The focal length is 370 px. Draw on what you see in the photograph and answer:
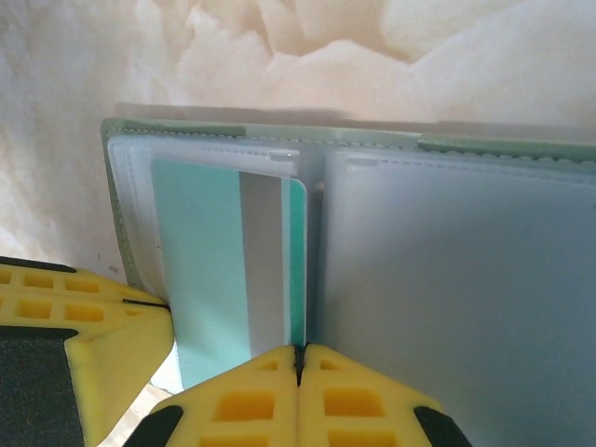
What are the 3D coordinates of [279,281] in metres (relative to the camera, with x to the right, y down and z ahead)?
(-0.005, 0.014, 0.092)

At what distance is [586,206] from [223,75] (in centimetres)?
8.6

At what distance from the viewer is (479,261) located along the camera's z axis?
0.07m

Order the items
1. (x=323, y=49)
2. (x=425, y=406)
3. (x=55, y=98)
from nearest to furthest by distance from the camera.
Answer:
(x=425, y=406) < (x=323, y=49) < (x=55, y=98)

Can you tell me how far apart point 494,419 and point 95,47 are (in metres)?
0.16

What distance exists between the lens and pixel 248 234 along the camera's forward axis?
0.09m

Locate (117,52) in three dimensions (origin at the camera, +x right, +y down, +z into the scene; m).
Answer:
(-0.058, -0.057, 0.117)

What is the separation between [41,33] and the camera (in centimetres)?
13.6

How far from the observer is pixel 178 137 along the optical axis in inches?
4.19

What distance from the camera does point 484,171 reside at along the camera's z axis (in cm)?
6.6

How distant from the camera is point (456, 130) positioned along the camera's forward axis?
0.07 meters

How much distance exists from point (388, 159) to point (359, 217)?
14mm

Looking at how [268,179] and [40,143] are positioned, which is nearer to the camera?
[268,179]

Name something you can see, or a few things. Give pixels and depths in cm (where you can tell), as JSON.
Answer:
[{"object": "empty clear pocket", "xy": [456, 279]}, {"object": "teal credit card", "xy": [205, 270], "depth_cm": 10.7}]

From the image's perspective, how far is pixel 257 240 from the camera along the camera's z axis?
0.304ft

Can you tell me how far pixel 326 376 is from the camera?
0.241ft
